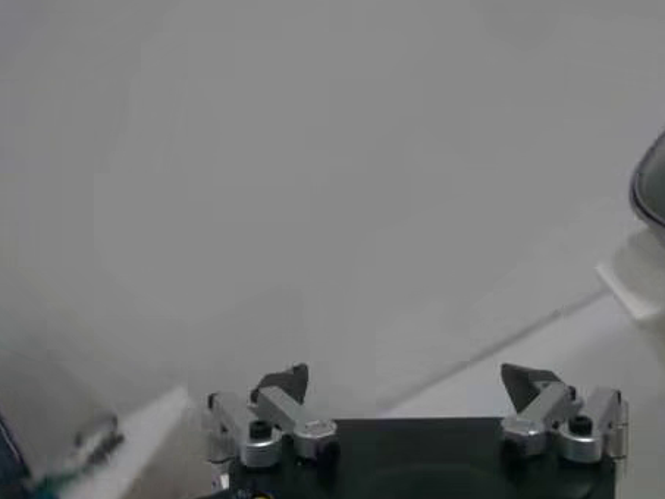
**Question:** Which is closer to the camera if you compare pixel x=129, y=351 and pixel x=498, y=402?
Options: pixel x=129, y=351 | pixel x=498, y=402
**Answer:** pixel x=498, y=402

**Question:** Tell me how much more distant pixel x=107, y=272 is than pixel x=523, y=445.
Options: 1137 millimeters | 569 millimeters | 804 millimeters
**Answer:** 569 millimeters

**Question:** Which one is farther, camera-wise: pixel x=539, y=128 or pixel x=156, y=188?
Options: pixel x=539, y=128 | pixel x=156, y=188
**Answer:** pixel x=156, y=188

